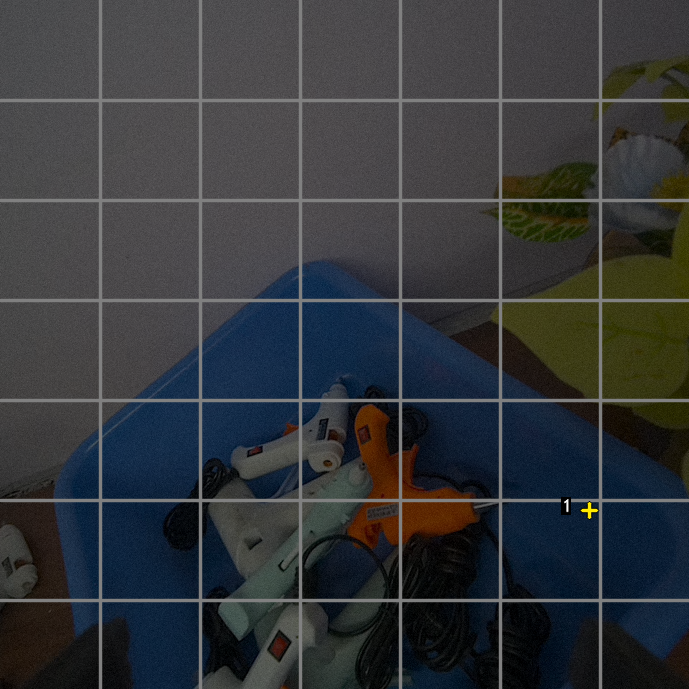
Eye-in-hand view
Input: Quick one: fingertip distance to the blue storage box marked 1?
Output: approximately 23.0 centimetres
